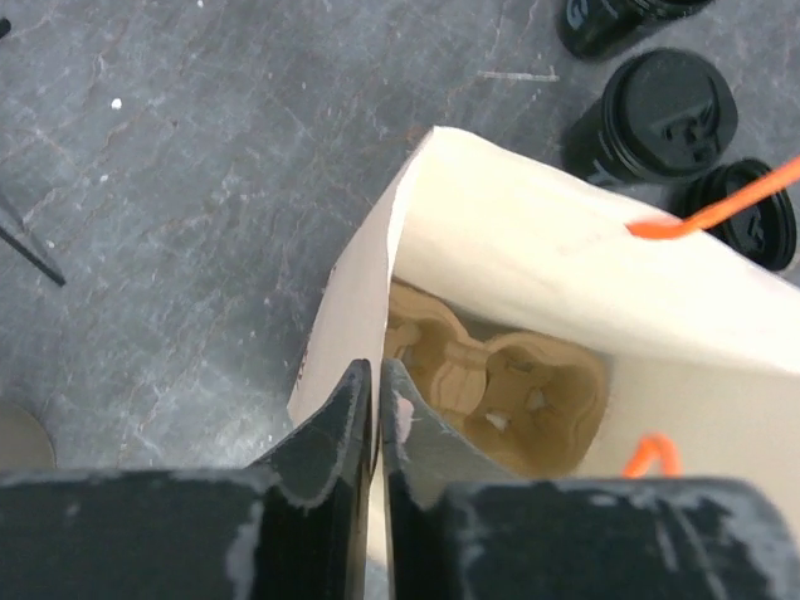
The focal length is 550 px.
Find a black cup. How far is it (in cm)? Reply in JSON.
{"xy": [653, 133], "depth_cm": 34.3}
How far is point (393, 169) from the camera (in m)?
0.421
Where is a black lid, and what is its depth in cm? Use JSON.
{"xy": [674, 102], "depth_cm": 34.8}
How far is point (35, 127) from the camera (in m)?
0.383
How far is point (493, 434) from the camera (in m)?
0.343
